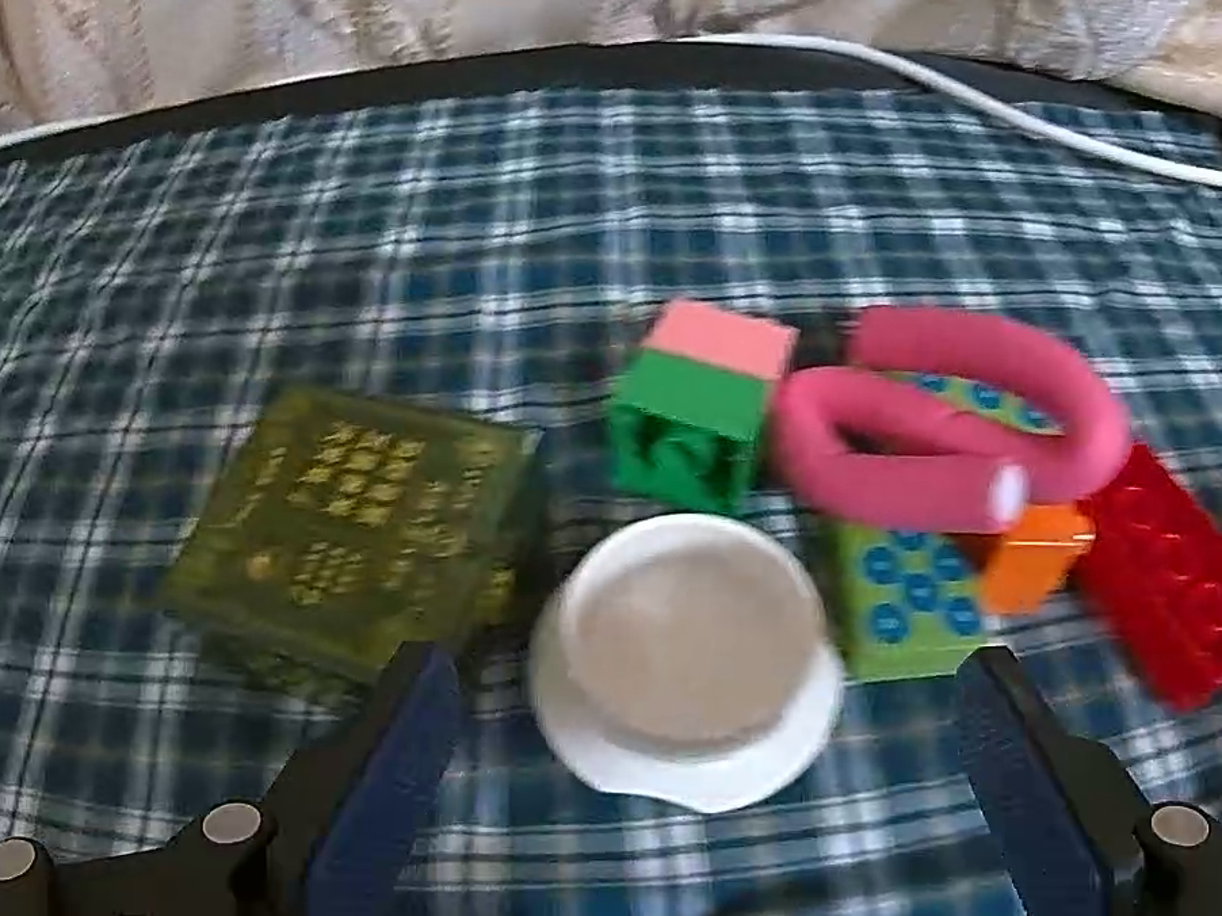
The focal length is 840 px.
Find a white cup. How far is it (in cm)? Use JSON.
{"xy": [688, 660], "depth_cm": 15.4}
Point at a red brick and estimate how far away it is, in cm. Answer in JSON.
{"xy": [1173, 572], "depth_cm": 17.3}
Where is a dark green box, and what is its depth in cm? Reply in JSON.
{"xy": [361, 531], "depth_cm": 15.7}
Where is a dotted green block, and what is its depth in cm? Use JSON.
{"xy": [909, 586], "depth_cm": 17.6}
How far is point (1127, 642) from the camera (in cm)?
18.3
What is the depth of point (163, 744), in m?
0.151
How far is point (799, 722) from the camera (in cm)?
15.6
